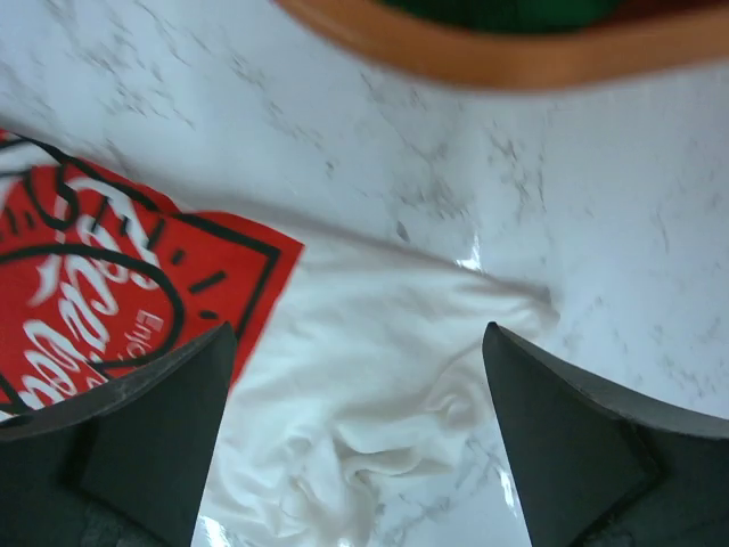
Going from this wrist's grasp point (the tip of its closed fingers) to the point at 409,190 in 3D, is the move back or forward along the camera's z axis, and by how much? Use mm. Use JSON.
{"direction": "forward", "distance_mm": 107}

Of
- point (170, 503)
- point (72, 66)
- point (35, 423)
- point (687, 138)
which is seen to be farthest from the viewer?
point (72, 66)

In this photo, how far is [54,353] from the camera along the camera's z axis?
0.942 ft

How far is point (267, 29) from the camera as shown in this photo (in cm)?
24.0

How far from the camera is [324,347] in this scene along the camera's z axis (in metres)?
0.290

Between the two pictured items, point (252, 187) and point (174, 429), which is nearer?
point (174, 429)

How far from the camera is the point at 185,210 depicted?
27.2 cm

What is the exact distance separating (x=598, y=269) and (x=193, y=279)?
0.236 meters

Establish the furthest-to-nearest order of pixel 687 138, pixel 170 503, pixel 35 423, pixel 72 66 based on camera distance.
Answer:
1. pixel 72 66
2. pixel 687 138
3. pixel 170 503
4. pixel 35 423

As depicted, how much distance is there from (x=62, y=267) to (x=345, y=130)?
0.185 metres

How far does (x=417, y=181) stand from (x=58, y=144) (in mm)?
222

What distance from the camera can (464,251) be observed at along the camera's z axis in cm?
26.2

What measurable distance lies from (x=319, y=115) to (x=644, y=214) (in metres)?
0.189

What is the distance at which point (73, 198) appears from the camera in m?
0.250

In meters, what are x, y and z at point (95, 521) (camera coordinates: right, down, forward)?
(-0.045, 0.041, 0.074)

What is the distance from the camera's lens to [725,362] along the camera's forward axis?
0.263 meters

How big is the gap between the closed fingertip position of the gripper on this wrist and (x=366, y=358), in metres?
0.143

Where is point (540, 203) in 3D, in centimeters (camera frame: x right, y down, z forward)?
(10.0, -4.0, 24.9)

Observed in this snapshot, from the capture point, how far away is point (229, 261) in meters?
0.257

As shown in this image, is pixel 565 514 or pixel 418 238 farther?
pixel 418 238

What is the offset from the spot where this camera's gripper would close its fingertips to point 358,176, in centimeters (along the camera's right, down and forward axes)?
(-0.1, -7.8, 10.8)

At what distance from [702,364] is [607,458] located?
25.1 centimetres

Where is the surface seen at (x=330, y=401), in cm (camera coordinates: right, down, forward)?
(-2.1, 8.6, 30.0)

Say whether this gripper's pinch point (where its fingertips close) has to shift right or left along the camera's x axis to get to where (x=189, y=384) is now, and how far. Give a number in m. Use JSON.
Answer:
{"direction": "left", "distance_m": 0.042}

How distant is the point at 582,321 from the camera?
0.871 feet

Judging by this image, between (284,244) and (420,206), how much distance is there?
82mm

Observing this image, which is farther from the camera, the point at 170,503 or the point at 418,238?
the point at 418,238
